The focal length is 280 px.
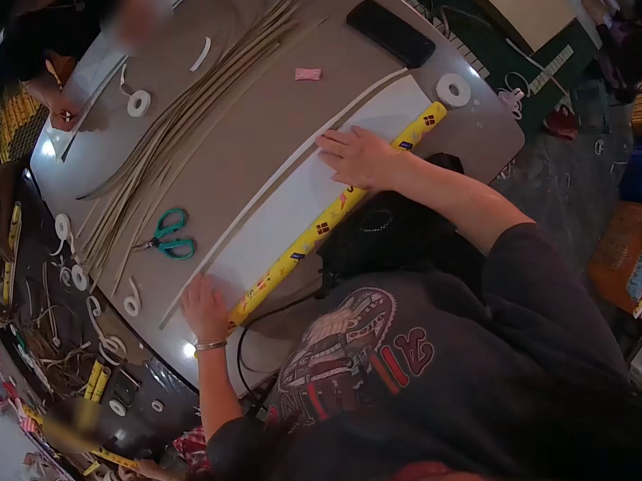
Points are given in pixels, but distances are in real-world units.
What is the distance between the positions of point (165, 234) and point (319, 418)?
45.1cm

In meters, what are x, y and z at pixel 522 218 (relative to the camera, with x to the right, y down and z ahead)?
(0.237, -0.026, 0.268)

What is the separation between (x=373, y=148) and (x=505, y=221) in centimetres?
20.5

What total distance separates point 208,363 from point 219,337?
6.6 cm

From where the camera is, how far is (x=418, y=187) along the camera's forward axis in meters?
0.354

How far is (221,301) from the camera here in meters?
0.505

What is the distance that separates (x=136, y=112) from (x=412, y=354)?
2.028 ft

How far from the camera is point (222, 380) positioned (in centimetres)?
42.0

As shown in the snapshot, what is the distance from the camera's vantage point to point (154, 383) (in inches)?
23.46

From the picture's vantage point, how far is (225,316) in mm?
498

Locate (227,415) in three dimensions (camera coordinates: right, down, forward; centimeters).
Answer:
(-15.3, 28.0, 36.7)

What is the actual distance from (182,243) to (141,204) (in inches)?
5.23

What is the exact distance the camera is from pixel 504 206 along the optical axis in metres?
0.282

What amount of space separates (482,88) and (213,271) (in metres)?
0.640

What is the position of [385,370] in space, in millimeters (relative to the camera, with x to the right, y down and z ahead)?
(52, 107, 208)

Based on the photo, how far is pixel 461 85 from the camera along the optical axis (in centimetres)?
41.5

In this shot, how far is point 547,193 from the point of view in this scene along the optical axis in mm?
1110

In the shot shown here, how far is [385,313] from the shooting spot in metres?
0.261
